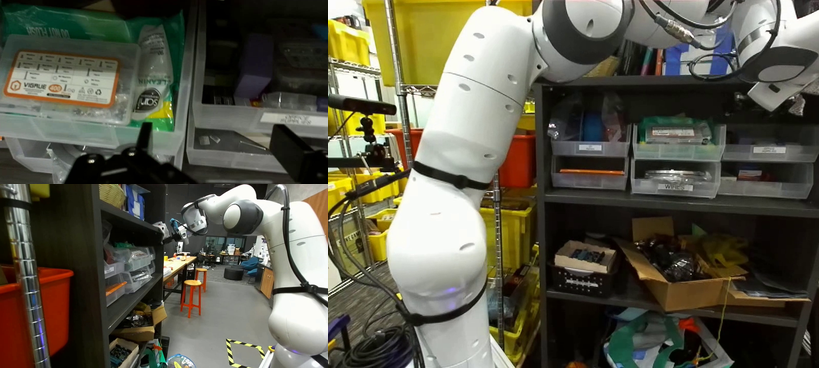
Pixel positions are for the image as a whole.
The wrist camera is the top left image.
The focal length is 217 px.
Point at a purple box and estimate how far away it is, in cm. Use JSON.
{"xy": [253, 65], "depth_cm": 32.2}
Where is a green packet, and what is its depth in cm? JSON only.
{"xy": [155, 59], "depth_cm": 27.8}
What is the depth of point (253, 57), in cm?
32.7
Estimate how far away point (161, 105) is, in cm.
29.9
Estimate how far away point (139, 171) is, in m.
0.097
